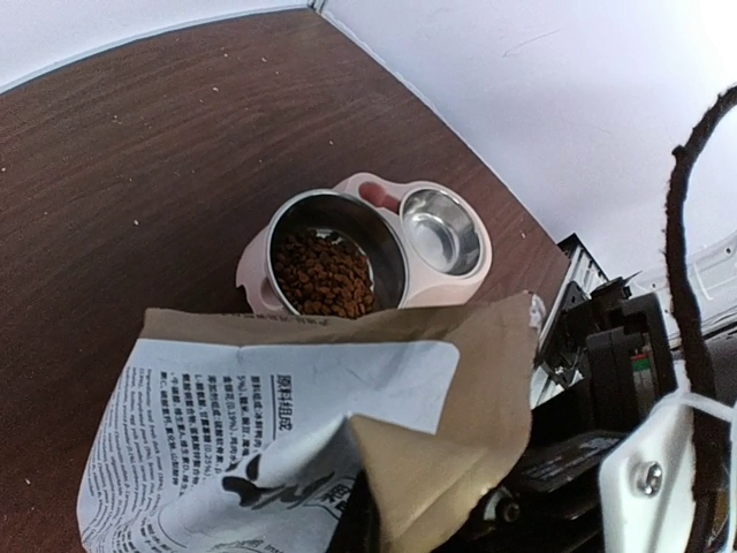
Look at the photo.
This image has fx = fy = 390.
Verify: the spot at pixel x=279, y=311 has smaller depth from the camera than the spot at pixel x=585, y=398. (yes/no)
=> No.
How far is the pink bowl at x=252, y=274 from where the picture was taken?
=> About 320 mm.
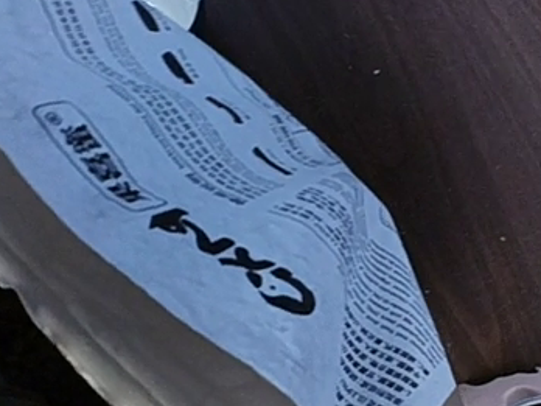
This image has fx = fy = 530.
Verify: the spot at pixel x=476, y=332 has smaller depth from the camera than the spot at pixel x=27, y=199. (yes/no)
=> No.
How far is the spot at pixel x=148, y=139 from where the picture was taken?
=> About 137 mm.
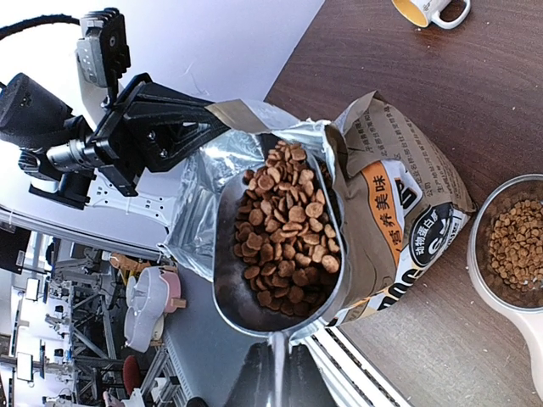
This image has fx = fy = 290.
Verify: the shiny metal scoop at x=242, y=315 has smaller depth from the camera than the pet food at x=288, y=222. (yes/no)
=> Yes.
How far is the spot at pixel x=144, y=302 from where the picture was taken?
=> About 769 mm.
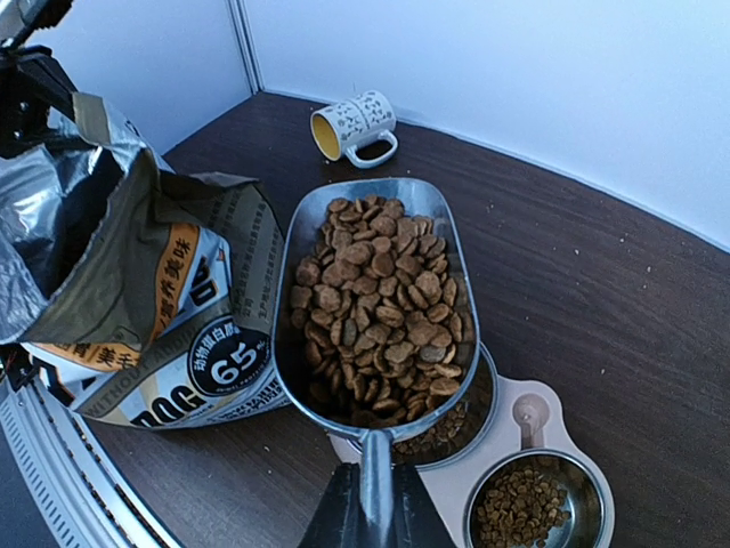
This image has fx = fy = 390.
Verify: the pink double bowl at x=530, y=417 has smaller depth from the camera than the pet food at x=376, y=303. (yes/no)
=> No.
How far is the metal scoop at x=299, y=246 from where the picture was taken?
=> About 132 mm.
